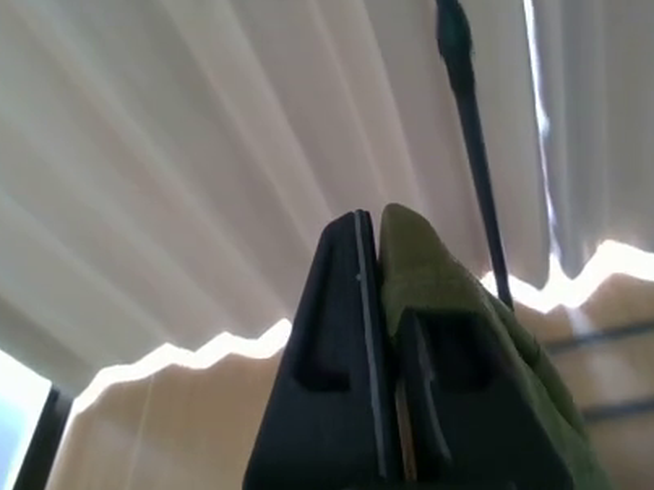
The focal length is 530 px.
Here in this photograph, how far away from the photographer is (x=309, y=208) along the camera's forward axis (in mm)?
1057

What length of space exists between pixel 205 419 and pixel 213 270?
45.9 cm

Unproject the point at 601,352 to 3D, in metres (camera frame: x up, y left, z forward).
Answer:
(-0.227, -0.578, 1.094)

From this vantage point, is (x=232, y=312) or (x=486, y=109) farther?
(x=232, y=312)

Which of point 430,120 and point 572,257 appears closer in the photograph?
point 430,120

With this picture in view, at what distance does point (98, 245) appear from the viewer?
111.7 centimetres

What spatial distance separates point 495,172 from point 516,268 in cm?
30.3

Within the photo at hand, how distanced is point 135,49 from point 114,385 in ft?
3.658

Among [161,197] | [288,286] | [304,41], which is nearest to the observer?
[304,41]

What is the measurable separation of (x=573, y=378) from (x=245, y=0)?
0.942 meters

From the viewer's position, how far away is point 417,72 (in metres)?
0.846

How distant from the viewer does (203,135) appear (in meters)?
0.925

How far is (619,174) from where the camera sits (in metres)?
1.013

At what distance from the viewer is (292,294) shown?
1271mm

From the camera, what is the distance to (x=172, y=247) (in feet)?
3.705

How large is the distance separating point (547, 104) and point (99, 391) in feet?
4.688

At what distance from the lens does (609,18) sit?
2.603ft

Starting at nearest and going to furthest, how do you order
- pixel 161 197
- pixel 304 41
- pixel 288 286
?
1. pixel 304 41
2. pixel 161 197
3. pixel 288 286

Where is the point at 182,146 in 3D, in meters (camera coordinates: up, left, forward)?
(0.171, 0.250, 0.927)

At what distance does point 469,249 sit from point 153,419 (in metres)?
0.968

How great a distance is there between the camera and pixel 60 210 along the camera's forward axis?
1.036m

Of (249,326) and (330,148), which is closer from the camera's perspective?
(330,148)

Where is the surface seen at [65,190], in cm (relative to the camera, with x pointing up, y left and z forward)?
(10.2, 48.9, 99.7)
